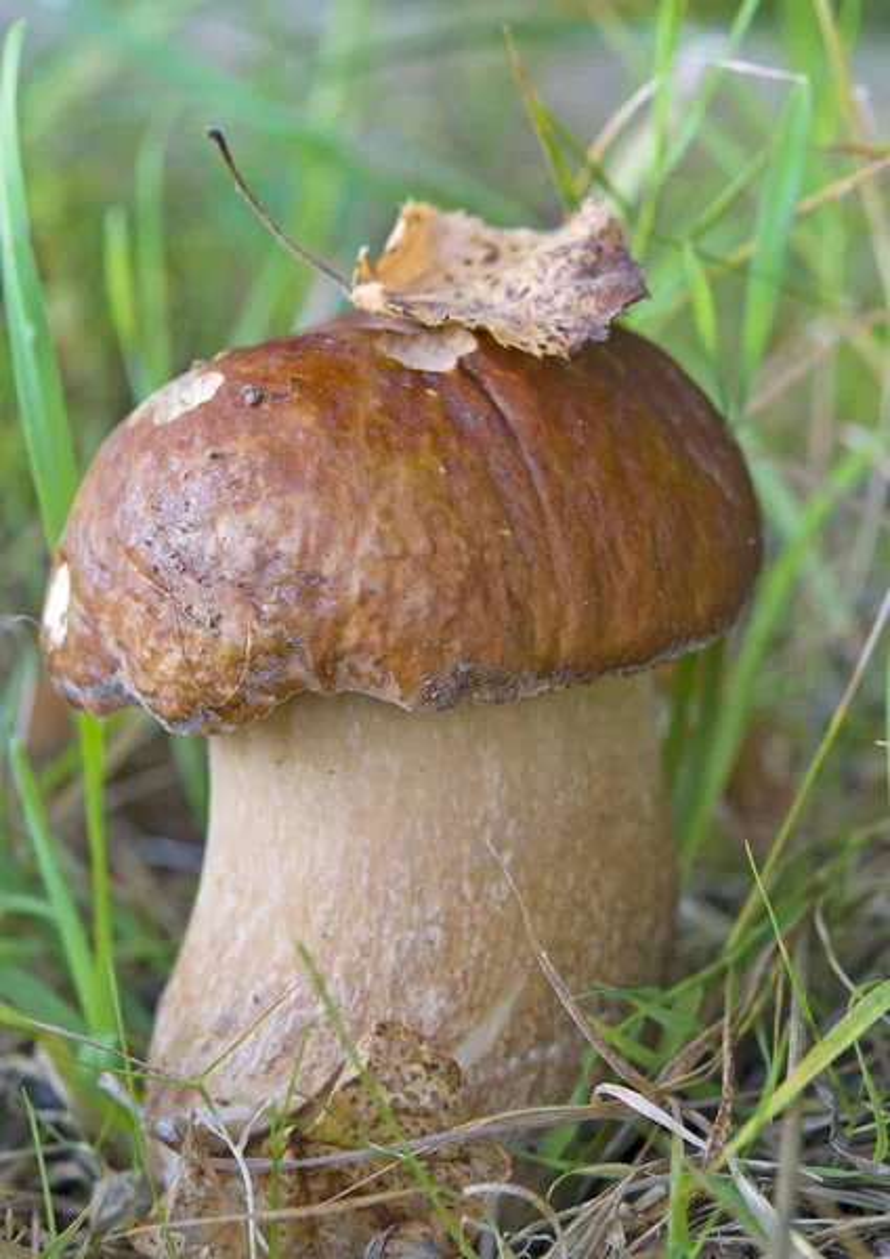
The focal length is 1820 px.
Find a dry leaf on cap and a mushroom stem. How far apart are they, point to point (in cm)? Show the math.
Dry leaf on cap: pixel (504, 278), depth ≈ 26.8 cm
Mushroom stem: pixel (420, 886), depth ≈ 25.9 cm
Gap across the image ≈ 8.9 cm
Depth gap = 26.8 − 25.9 = 0.9 cm
Distance = √(gap across the image² + depth gap²) = √(8.9² + 0.9²) = 8.9 cm
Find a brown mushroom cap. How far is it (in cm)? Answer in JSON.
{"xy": [397, 529], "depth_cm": 23.4}
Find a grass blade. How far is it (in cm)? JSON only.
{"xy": [771, 236], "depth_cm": 29.0}
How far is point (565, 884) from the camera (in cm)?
26.6
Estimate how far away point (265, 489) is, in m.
0.235
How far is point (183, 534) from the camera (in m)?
0.239
